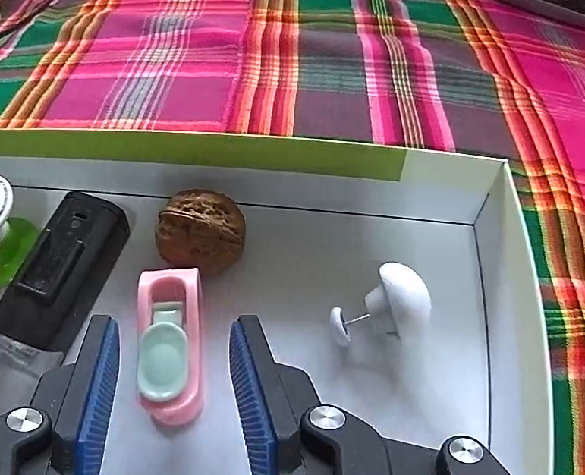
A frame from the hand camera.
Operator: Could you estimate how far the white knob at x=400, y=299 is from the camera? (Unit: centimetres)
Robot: ~13.4 centimetres
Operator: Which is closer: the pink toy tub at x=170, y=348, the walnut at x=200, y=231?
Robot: the pink toy tub
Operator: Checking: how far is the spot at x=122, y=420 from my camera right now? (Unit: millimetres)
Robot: ~130 millimetres
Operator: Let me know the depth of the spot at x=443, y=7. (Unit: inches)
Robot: ~11.7 inches
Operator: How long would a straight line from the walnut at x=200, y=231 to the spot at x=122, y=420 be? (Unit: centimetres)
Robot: ~6.5 centimetres
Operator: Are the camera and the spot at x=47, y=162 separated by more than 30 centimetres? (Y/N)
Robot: N
